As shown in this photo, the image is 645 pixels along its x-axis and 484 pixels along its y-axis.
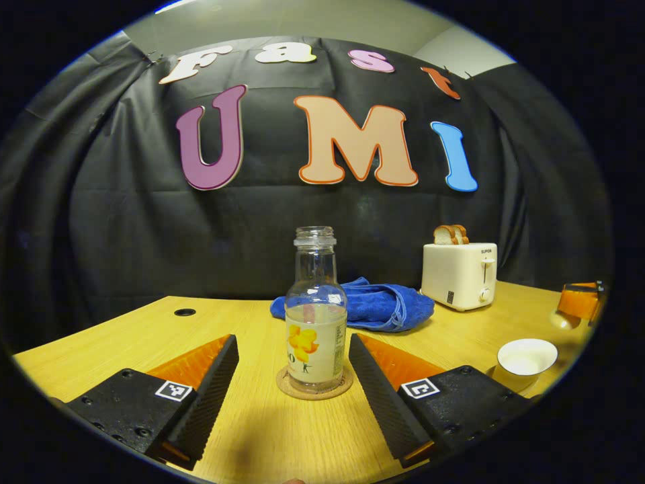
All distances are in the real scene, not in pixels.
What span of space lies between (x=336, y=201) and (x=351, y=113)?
32.3 cm

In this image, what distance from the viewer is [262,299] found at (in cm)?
54.2

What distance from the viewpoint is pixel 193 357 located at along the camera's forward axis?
9.6 cm

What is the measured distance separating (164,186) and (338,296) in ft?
1.961

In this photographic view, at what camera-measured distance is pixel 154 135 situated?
0.446 meters

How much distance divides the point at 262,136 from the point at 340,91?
315 millimetres

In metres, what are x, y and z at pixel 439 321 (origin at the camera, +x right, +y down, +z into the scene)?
(0.236, 0.172, 0.350)

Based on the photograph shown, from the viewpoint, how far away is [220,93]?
17.99 inches

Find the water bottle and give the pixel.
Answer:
(316, 315)

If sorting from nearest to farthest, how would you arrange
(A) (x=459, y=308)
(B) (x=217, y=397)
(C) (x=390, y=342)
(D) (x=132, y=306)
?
(B) (x=217, y=397), (C) (x=390, y=342), (A) (x=459, y=308), (D) (x=132, y=306)

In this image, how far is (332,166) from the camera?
0.536m

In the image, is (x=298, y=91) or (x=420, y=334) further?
(x=298, y=91)

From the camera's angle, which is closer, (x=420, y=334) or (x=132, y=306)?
(x=420, y=334)

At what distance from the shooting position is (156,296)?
1.612ft

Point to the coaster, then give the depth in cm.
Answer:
(314,390), 17.0 cm

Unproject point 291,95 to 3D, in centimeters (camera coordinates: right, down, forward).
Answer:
(-7.2, -50.3, 50.4)

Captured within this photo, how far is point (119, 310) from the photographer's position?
0.440 m

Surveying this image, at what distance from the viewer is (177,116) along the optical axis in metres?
0.455

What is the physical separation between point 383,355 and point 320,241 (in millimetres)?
115
